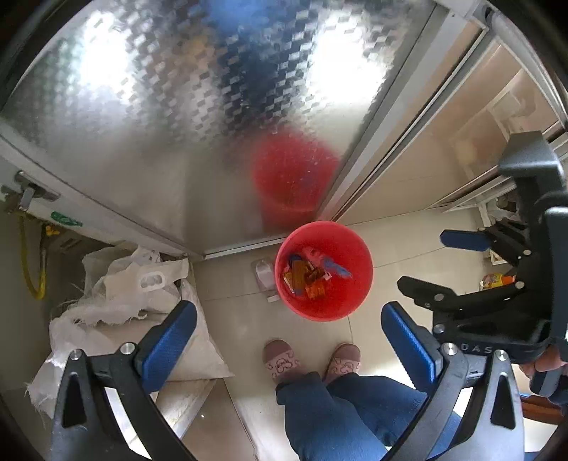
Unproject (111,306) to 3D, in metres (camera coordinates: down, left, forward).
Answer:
(0.119, 0.308, 0.273)

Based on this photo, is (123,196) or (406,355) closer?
(406,355)

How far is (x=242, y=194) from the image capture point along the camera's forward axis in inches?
11.35

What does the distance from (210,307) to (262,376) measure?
260 millimetres

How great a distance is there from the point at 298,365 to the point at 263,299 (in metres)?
0.224

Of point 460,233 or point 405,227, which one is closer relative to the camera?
point 460,233

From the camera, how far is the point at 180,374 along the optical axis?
0.403 meters

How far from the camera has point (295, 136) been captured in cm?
19.1

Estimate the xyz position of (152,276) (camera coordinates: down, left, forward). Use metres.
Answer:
(0.080, 0.286, 0.391)

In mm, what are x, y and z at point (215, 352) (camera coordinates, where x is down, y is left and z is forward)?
(286, 182, 474)

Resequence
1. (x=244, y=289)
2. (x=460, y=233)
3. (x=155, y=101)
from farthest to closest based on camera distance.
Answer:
1. (x=244, y=289)
2. (x=460, y=233)
3. (x=155, y=101)

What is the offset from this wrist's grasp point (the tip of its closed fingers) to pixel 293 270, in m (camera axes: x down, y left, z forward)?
(0.047, -0.017, 0.441)

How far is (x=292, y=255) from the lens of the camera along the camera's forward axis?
0.582 metres

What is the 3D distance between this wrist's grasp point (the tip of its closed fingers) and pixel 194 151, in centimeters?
15.1

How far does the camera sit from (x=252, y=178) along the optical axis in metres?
0.254

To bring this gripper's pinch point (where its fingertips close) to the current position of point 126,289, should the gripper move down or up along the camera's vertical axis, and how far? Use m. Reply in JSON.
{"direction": "down", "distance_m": 0.062}

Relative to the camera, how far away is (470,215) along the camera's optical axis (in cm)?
71.7

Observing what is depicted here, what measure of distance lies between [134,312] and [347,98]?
1.561 feet

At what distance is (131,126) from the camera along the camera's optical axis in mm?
115

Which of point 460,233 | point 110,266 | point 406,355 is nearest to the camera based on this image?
point 406,355

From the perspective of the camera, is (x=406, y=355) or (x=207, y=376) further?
(x=207, y=376)

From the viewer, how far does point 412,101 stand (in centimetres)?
13.6

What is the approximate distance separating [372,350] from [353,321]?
0.126 metres

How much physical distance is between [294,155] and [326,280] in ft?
1.363

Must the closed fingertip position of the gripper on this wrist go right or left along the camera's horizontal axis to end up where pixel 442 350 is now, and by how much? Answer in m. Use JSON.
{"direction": "right", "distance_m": 0.058}

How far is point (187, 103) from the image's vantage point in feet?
0.391

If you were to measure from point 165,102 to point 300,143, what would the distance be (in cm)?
13.5
